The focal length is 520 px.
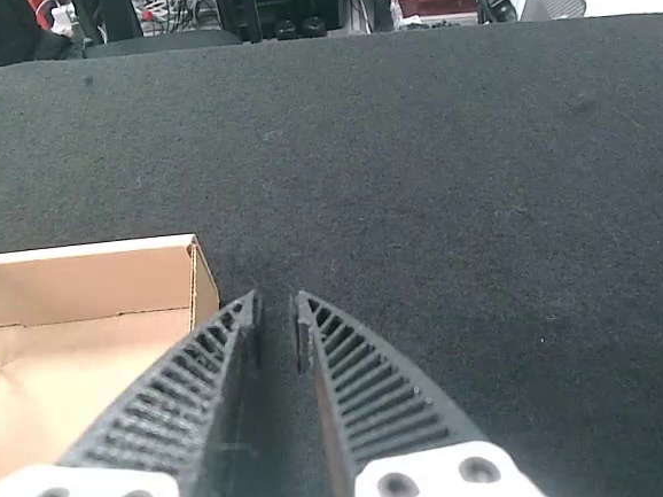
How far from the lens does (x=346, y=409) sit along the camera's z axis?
101mm

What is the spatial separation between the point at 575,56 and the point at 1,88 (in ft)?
1.372

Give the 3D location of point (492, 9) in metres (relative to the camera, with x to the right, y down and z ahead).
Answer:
(0.440, -0.653, 1.431)

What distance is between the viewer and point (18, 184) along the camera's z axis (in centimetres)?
32.2

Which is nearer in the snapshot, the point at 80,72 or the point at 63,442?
the point at 63,442

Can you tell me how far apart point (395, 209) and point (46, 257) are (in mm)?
176

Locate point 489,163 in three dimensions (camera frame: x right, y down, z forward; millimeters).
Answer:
(92, -50, 307)

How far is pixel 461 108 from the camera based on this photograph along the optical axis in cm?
33.7

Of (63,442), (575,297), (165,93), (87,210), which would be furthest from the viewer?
(165,93)

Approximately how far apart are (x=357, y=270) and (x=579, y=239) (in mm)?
115

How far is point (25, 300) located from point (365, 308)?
161 mm

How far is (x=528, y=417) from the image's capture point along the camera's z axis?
0.727 feet

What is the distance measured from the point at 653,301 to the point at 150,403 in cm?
23.8

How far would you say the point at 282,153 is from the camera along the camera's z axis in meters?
0.324

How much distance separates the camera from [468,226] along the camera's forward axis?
0.924 feet

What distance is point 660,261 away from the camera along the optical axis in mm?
262

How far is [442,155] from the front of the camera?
0.314 metres

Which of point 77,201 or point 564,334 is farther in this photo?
point 77,201

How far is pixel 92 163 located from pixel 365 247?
7.37 inches

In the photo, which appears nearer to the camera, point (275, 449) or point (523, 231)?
point (275, 449)

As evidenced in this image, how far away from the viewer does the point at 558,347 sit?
0.239m

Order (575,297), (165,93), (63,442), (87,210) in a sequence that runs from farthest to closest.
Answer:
1. (165,93)
2. (87,210)
3. (575,297)
4. (63,442)

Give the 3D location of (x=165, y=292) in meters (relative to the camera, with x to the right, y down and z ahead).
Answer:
(-0.073, 0.019, 0.227)
